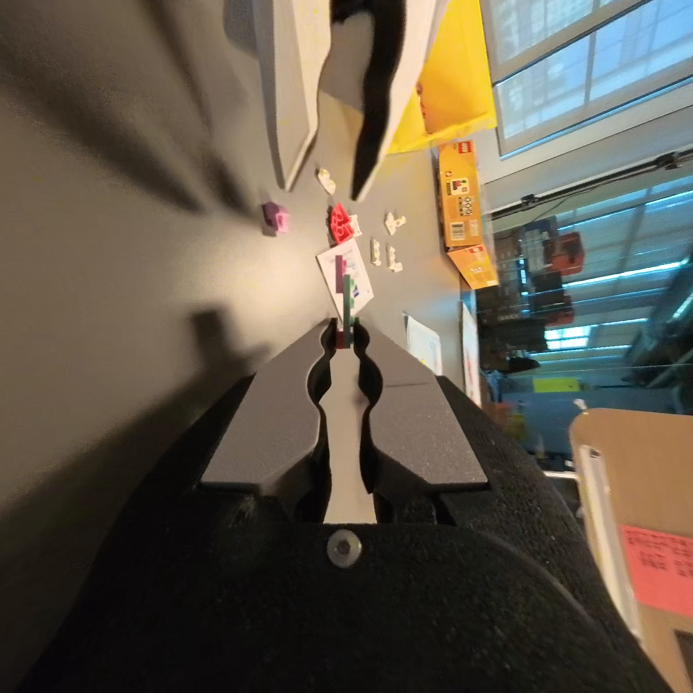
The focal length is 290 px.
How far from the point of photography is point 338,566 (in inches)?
1.92

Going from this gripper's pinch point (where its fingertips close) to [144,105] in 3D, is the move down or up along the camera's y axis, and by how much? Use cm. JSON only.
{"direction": "up", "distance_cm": 7.8}

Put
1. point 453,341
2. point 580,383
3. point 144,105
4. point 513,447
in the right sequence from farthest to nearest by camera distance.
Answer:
point 580,383 → point 453,341 → point 144,105 → point 513,447

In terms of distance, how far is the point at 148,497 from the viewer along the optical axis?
0.202 ft

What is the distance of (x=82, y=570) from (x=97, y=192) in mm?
113

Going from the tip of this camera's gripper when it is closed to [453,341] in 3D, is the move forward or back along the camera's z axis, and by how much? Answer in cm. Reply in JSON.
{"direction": "forward", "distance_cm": 34.1}

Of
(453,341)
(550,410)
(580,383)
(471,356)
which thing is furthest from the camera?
(580,383)

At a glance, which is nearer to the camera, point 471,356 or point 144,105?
point 144,105

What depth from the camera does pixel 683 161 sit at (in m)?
0.721

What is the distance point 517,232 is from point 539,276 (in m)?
0.828

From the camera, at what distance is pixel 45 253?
0.082 m

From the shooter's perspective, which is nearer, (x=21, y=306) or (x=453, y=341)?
(x=21, y=306)

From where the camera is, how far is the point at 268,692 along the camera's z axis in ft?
0.121

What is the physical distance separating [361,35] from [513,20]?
128.36 inches

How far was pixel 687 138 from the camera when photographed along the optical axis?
2.403m

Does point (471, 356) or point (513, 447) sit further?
point (471, 356)

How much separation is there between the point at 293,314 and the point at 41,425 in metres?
0.110

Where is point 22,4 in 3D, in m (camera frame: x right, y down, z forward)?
(-0.094, -0.099, 0.084)

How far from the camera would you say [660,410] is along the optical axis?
4.176 meters

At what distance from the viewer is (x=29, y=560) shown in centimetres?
7.3

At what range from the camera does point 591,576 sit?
0.164ft

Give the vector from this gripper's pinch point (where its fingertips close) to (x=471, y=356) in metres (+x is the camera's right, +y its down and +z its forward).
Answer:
(0.261, 0.035, 0.451)

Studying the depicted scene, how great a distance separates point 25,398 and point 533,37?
139.18 inches

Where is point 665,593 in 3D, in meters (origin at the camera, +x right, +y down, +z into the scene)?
(0.360, 0.279, 0.328)

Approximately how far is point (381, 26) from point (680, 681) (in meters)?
0.601

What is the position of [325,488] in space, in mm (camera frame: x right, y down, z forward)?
(-12, 83, 169)

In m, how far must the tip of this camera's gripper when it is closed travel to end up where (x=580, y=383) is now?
6.068
